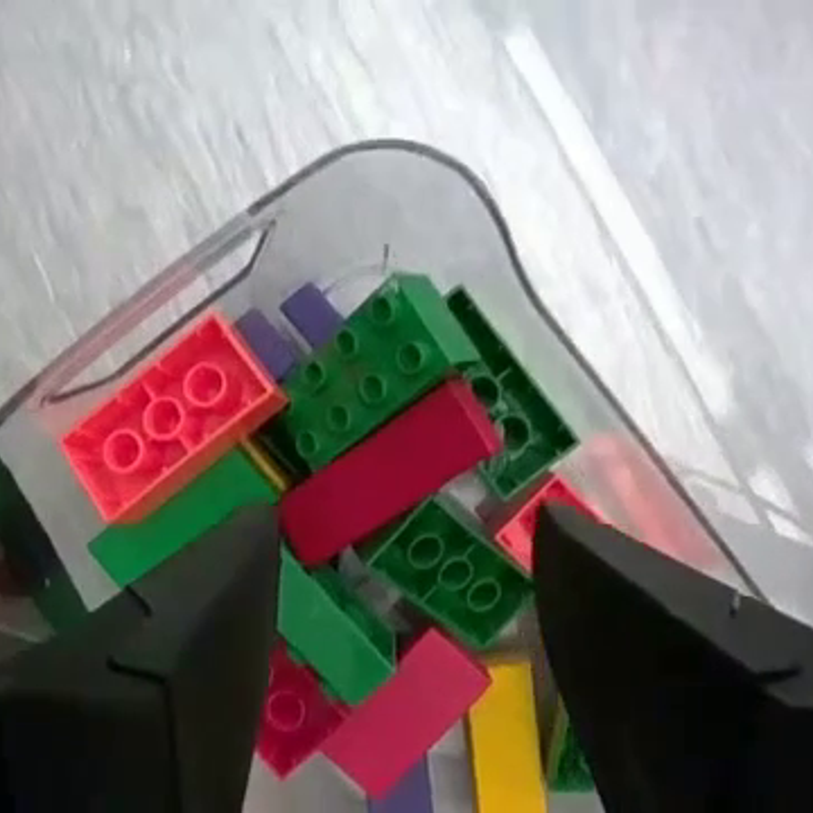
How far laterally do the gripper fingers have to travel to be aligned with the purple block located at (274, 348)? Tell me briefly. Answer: Just about 3.3 cm left.
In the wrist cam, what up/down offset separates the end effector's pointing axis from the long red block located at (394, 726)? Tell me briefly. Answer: A correction of 14.1 cm down.
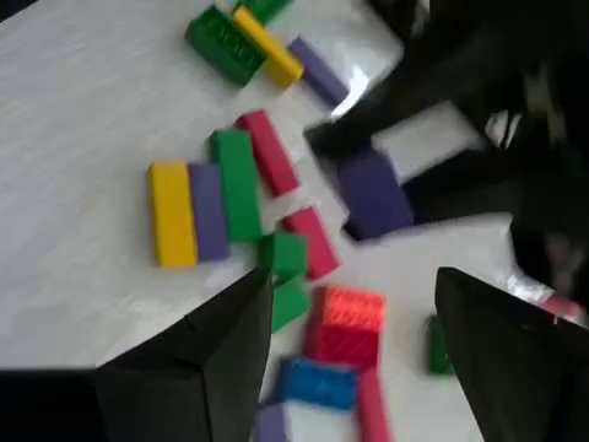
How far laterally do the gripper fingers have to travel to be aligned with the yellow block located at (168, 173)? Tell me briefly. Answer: Just about 11.6 cm left.
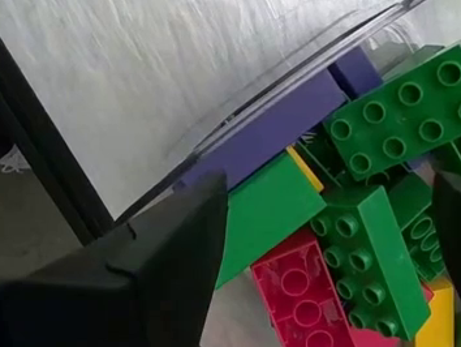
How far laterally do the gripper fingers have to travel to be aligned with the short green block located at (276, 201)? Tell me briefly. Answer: Just about 1.9 cm left.
